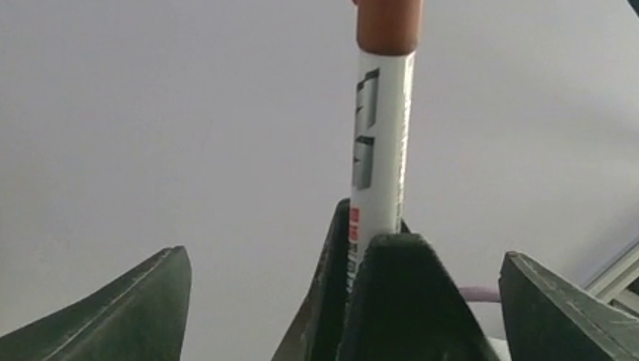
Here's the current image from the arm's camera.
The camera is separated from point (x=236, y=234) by 816 millimeters.
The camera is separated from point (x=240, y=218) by 814 millimeters.
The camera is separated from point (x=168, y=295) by 129 millimeters.
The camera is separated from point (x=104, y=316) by 101 millimeters.
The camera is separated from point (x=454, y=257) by 802 millimeters.
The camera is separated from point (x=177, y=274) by 135 millimeters.
